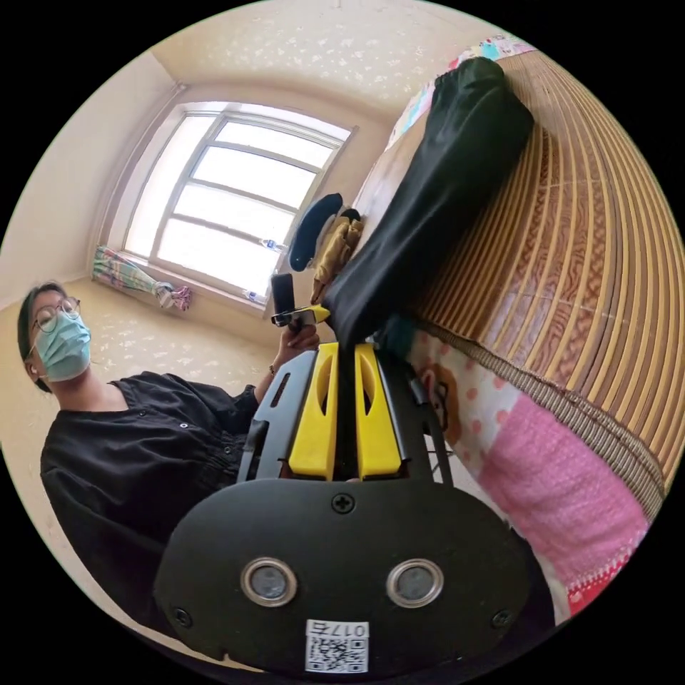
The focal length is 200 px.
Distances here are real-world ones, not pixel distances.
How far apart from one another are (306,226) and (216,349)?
47.26 inches

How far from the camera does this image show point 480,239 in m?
0.139

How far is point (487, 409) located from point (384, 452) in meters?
0.087

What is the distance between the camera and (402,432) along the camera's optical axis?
6.8cm

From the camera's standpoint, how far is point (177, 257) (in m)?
1.486

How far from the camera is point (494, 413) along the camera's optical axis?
3.81 inches

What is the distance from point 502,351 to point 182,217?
2.472 m

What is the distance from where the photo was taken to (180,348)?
3.855ft

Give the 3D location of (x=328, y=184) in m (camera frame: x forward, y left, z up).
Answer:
(1.339, 0.112, 1.367)

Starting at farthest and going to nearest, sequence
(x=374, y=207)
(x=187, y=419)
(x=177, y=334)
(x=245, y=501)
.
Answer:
(x=177, y=334) → (x=374, y=207) → (x=187, y=419) → (x=245, y=501)

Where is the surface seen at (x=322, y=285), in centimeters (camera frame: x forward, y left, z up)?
(65.9, 6.5, 21.4)

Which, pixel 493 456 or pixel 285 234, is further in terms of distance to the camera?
pixel 285 234

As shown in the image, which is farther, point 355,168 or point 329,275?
point 355,168

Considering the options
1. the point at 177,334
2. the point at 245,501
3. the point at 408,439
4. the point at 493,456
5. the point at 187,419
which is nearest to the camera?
the point at 245,501

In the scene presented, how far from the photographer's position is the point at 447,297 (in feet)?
0.541

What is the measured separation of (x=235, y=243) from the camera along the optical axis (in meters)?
1.581

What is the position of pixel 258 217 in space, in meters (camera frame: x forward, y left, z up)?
(1.533, 0.773, 1.210)

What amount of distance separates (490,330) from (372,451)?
11.2 cm

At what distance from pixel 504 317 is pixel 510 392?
1.92 inches

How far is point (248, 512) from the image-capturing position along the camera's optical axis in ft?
0.130

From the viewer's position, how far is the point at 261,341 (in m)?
1.809

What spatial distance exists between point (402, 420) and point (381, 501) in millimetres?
34

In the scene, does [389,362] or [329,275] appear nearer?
[389,362]
